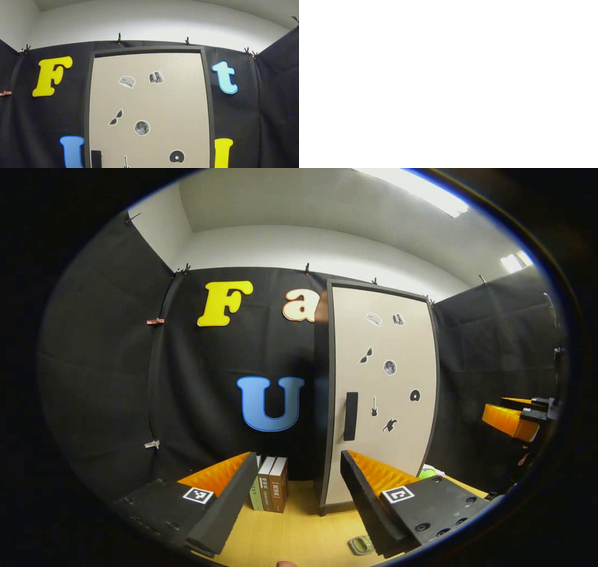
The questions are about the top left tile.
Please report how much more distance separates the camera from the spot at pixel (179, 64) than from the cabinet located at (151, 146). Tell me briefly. Around 10cm, I think.
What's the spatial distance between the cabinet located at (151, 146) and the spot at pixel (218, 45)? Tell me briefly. ~150cm
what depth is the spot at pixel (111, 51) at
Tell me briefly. About 55cm.
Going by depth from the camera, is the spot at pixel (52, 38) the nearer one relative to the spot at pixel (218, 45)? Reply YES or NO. YES
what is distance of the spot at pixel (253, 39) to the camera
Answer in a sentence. That's 171cm.
